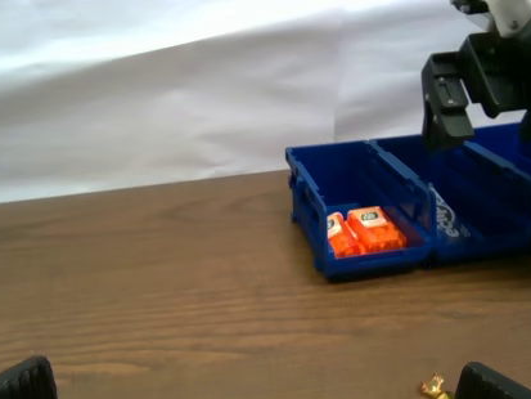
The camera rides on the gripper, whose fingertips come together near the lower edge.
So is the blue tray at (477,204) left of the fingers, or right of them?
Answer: right
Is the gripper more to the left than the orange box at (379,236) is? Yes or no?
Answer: Yes.
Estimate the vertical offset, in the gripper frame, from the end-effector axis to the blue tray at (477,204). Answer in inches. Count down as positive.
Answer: 3.9
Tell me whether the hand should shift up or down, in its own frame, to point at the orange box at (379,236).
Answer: down
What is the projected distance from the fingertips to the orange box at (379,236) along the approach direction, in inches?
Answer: 11.5
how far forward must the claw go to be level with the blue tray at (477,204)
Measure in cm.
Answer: 35.8
